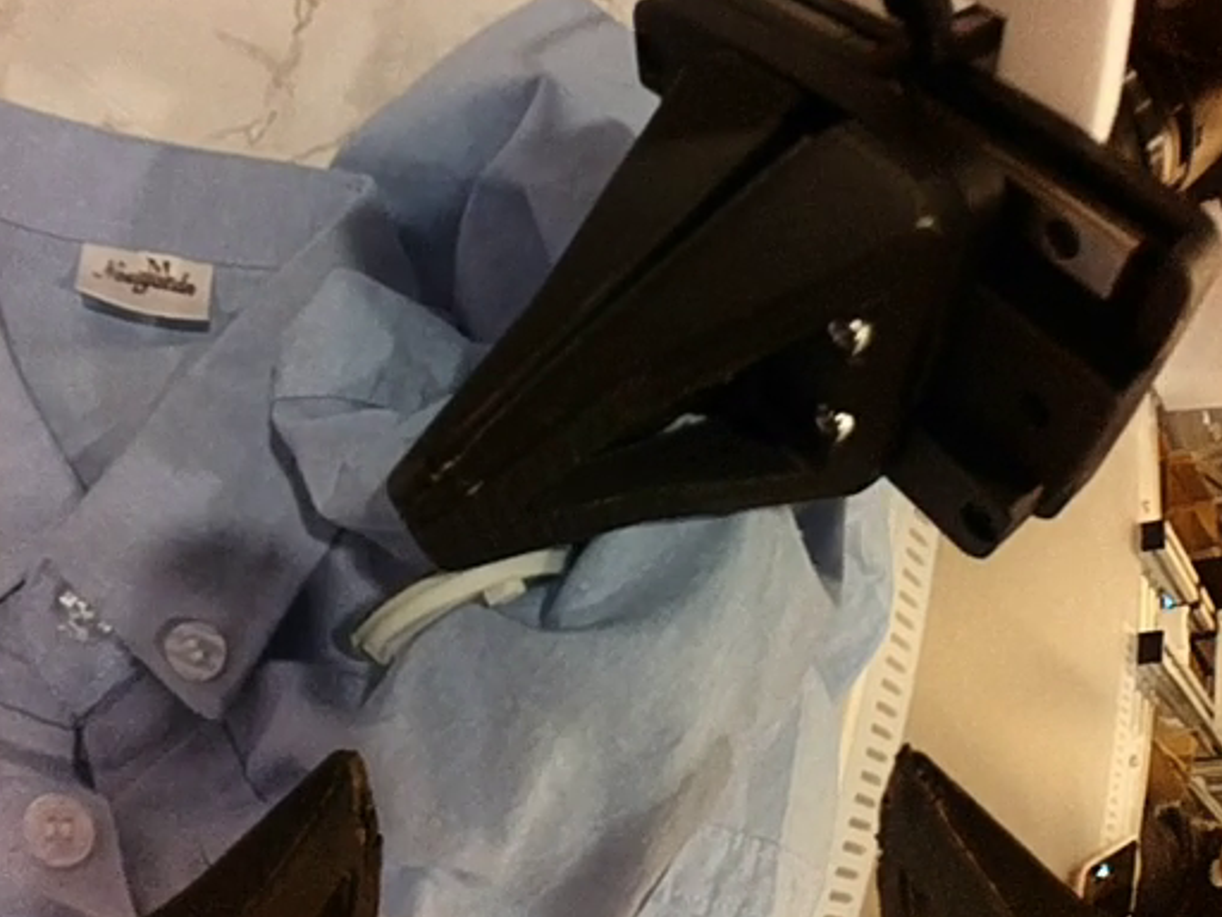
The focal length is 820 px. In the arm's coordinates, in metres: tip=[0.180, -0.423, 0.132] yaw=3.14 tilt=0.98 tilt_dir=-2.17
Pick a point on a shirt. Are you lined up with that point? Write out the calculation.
Shirt: pixel (137, 531)
Going straight down, the gripper lands at: (452, 759)
Offset right in the picture ≈ -0.052 m
Offset up in the picture ≈ 0.037 m
Picture right, in the arm's axes = (cos(yaw), sin(yaw)) = (cos(3.14), sin(3.14)) = (-1.000, 0.002)
Picture up, in the arm's axes = (-sin(yaw), cos(yaw)) = (-0.002, -1.000)
Move = offset right · picture right + offset up · picture up = -0.052 · (-1.000, 0.002) + 0.037 · (-0.002, -1.000) = (0.052, -0.037) m
New position = tip + move = (0.180, -0.423) + (0.052, -0.037) = (0.232, -0.460) m
Distance to move = √(0.052² + (-0.037)²) = 0.064 m
Lined up (within 0.02 m)? 0.064 ≥ 0.02, so no
